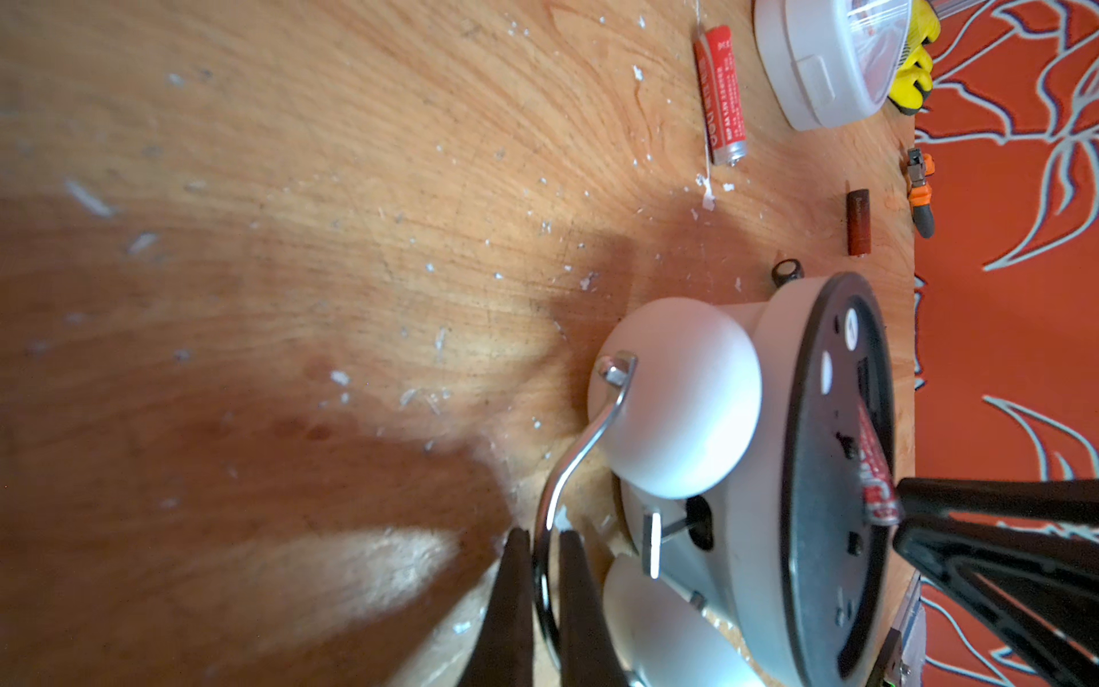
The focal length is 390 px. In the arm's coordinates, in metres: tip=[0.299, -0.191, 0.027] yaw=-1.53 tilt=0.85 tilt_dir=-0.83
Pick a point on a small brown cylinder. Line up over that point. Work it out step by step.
Small brown cylinder: pixel (860, 196)
Going straight down, the gripper lands at: (526, 531)
Error right in the image ≈ 0.311 m
Error up in the image ≈ 0.157 m
Image right, in the arm's axes = (cos(yaw), sin(yaw)) = (cos(-1.53), sin(-1.53)) = (0.041, -0.999)
Image up, in the arm's axes = (-sin(yaw), cos(yaw)) = (0.999, 0.041)
Move = error right × image right + error up × image up = 0.311 × (0.041, -0.999) + 0.157 × (0.999, 0.041) = (0.170, -0.304) m
Goal = tip + move = (0.299, -0.191) + (0.170, -0.304) = (0.469, -0.495) m
Length of the move = √(0.170² + (-0.304)²) = 0.348 m
Lined up to begin with (within 0.02 m)? 0.348 ≥ 0.02, so no
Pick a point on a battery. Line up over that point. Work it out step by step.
Battery: pixel (727, 134)
Going straight down, the gripper lands at: (526, 531)
Error right in the image ≈ 0.094 m
Error up in the image ≈ 0.130 m
Image right, in the arm's axes = (cos(yaw), sin(yaw)) = (cos(-1.53), sin(-1.53)) = (0.041, -0.999)
Image up, in the arm's axes = (-sin(yaw), cos(yaw)) = (0.999, 0.041)
Move = error right × image right + error up × image up = 0.094 × (0.041, -0.999) + 0.130 × (0.999, 0.041) = (0.134, -0.089) m
Goal = tip + move = (0.299, -0.191) + (0.134, -0.089) = (0.433, -0.280) m
Length of the move = √(0.134² + (-0.089)²) = 0.161 m
Lined up to begin with (within 0.02 m)? 0.161 ≥ 0.02, so no
